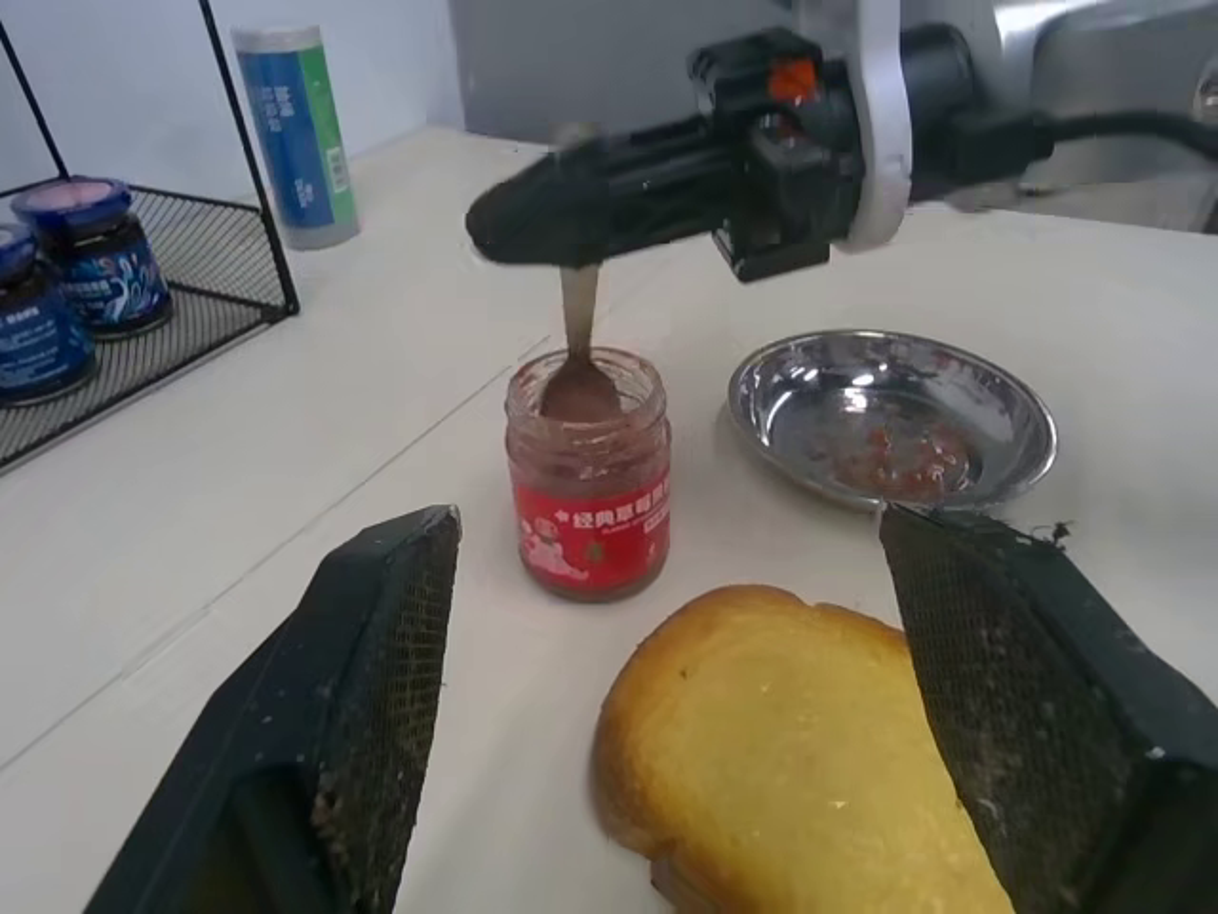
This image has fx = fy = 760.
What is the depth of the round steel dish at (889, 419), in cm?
32.7
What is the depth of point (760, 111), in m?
0.193
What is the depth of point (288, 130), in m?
0.527
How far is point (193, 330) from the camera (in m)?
0.460
